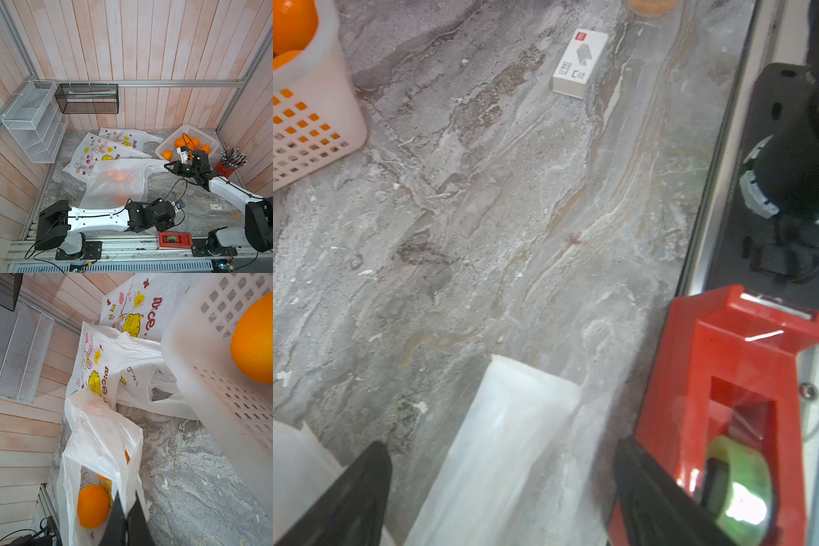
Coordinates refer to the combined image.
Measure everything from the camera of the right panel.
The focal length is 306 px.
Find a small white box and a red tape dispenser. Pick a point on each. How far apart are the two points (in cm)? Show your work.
Small white box: at (579, 63), depth: about 27.3 cm
Red tape dispenser: at (737, 368), depth: about 15.9 cm
Offset across the image: about 23.0 cm
Depth offset = 27.3 - 15.9 = 11.4 cm
Straight-line distance = sqrt(offset across the image^2 + depth offset^2) = sqrt(23.0^2 + 11.4^2) = 25.7 cm
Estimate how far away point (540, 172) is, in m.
0.27
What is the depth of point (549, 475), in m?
0.20
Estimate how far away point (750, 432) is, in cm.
14.9
